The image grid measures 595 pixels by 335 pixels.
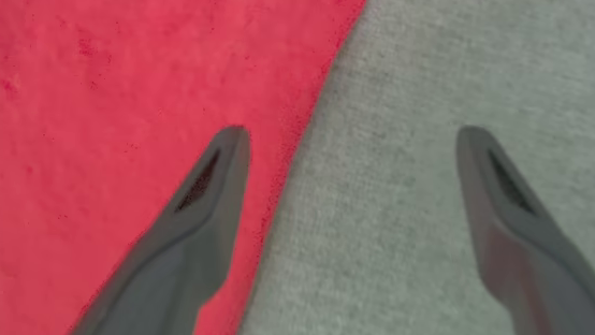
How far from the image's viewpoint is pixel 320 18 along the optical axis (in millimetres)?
136

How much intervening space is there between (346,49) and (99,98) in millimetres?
68

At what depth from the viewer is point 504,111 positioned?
132mm

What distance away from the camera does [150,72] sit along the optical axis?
5.58 inches

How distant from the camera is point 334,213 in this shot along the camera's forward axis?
0.140 metres

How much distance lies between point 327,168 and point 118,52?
6.4cm

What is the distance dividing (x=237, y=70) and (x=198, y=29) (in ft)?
0.050

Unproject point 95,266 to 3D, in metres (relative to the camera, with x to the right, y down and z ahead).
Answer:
(-0.054, 0.026, 0.149)

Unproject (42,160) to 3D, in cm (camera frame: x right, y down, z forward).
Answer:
(-6.9, -0.2, 14.8)

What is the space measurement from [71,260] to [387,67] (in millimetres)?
100

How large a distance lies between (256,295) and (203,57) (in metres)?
0.065

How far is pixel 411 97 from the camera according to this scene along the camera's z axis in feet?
0.442

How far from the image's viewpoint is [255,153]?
14.1 centimetres

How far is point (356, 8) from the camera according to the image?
0.442 feet

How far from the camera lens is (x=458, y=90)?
13.3 centimetres

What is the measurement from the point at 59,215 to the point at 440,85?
10.8 cm

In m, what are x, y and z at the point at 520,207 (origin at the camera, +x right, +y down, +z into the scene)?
(0.037, 0.007, 0.084)

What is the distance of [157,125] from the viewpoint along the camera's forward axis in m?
0.143
